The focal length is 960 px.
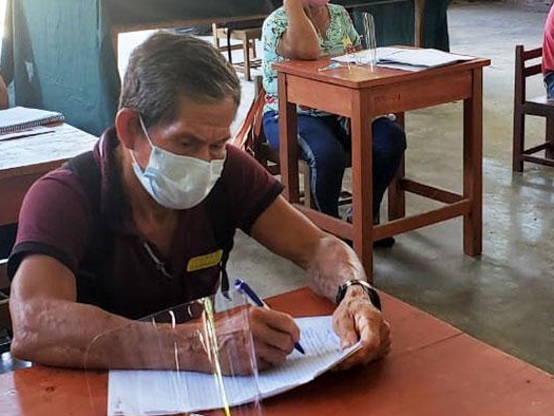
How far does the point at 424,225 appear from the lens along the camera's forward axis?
3.31 meters

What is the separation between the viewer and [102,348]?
123 cm

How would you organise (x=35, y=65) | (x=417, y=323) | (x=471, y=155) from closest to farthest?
(x=417, y=323) → (x=471, y=155) → (x=35, y=65)

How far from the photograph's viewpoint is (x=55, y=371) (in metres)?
1.29

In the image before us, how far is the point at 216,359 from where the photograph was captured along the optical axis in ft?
3.59

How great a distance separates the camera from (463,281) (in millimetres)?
3236

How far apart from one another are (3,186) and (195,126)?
81cm

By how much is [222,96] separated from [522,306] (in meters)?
1.82

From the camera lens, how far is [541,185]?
4.20m

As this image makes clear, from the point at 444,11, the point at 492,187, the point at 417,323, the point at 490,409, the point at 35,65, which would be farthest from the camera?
the point at 444,11

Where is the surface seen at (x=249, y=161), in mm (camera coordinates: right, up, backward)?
(-48, 84, -1707)

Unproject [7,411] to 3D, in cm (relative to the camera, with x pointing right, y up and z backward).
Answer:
(-32, -24, -118)

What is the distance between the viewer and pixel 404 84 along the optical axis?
3.09 m

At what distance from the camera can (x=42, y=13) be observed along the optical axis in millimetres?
4853

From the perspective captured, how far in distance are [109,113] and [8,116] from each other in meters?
1.88

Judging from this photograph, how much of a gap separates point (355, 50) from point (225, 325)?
2552mm

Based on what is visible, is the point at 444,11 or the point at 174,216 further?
the point at 444,11

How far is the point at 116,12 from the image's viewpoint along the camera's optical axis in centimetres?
440

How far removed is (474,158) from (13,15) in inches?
111

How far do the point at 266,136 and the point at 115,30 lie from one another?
1.16 m

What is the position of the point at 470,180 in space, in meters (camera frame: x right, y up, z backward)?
(0.69, 0.10, -3.40)

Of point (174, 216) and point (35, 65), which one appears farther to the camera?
point (35, 65)

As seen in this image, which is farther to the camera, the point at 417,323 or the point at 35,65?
the point at 35,65
